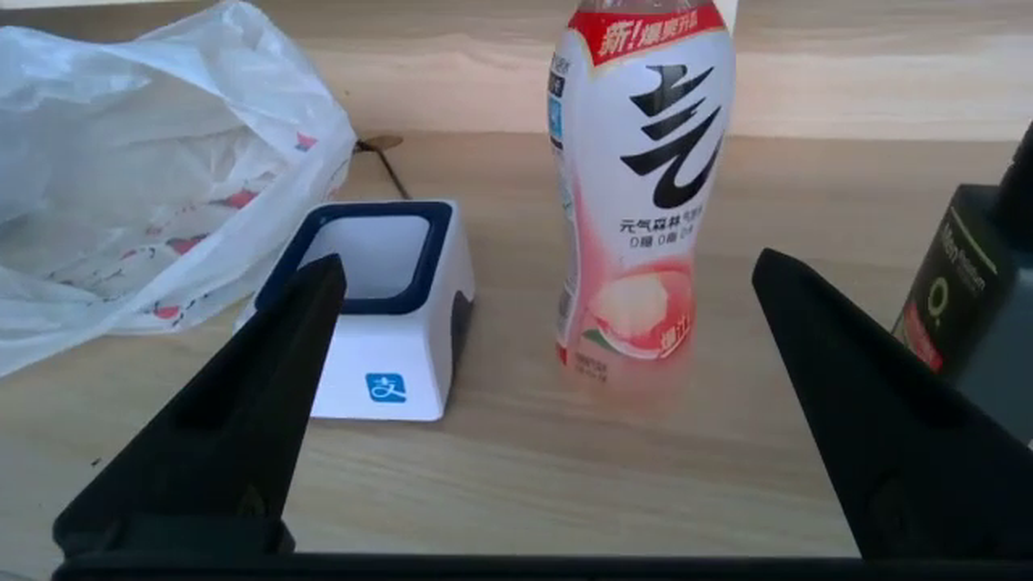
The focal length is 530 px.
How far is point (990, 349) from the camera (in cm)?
18.2
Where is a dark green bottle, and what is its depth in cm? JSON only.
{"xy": [969, 291], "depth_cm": 18.9}
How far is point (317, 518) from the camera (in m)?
0.226
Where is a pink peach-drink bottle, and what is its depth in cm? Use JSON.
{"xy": [636, 192], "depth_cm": 18.3}
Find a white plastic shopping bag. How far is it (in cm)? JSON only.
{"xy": [146, 178], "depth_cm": 50.1}
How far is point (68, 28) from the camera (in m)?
0.593
